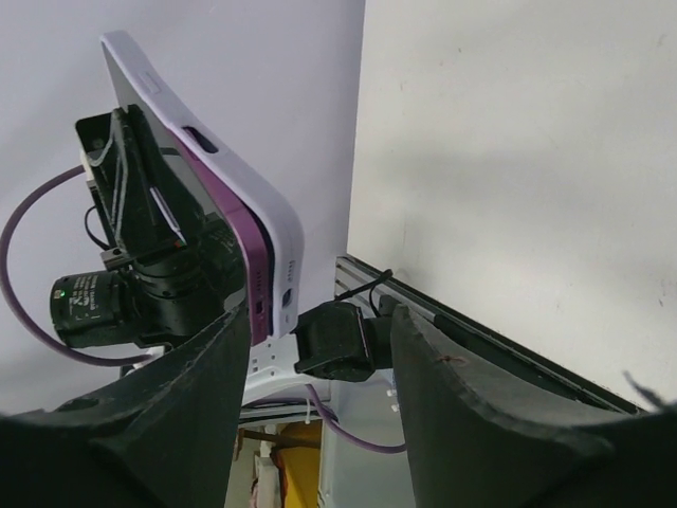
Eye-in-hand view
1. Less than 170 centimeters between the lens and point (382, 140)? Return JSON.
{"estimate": true}
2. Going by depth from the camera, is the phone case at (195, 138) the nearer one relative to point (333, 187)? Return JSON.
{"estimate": true}
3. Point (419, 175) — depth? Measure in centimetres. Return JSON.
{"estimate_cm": 56.6}
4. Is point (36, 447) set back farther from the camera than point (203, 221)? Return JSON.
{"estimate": false}
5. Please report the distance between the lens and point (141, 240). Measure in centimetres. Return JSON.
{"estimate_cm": 26.8}
